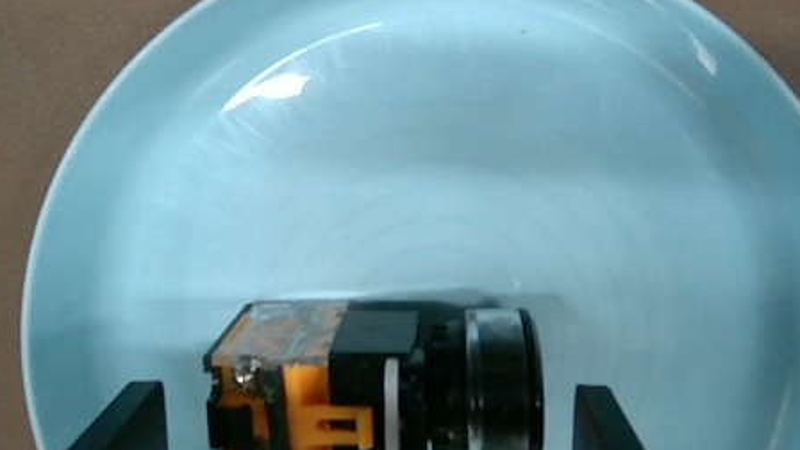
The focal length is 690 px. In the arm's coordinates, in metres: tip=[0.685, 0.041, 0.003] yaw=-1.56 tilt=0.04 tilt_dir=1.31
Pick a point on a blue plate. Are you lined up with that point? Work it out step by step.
Blue plate: pixel (443, 83)
Spot straight below the gripper: (369, 422)
Error right in the image ≈ 0.019 m
Error up in the image ≈ 0.080 m
Image right, in the arm's axes = (cos(yaw), sin(yaw)) = (cos(-1.56), sin(-1.56)) = (0.011, -1.000)
Image up, in the arm's axes = (-sin(yaw), cos(yaw)) = (1.000, 0.011)
Move = error right × image right + error up × image up = 0.019 × (0.011, -1.000) + 0.080 × (1.000, 0.011) = (0.080, -0.018) m
New position = tip + move = (0.685, 0.041) + (0.080, -0.018) = (0.765, 0.023) m
Length of the move = √(0.080² + (-0.018)²) = 0.082 m
Lined up (within 0.02 m)? 0.082 ≥ 0.02, so no
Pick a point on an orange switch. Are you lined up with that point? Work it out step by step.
Orange switch: pixel (375, 400)
Spot straight below the gripper: (369, 422)
Error right in the image ≈ 0.004 m
Error up in the image ≈ 0.019 m
Image right, in the arm's axes = (cos(yaw), sin(yaw)) = (cos(-1.56), sin(-1.56)) = (0.011, -1.000)
Image up, in the arm's axes = (-sin(yaw), cos(yaw)) = (1.000, 0.011)
Move = error right × image right + error up × image up = 0.004 × (0.011, -1.000) + 0.019 × (1.000, 0.011) = (0.019, -0.004) m
New position = tip + move = (0.685, 0.041) + (0.019, -0.004) = (0.704, 0.037) m
Length of the move = √(0.019² + (-0.004)²) = 0.019 m
Lined up (within 0.02 m)? 0.019 < 0.02, so yes
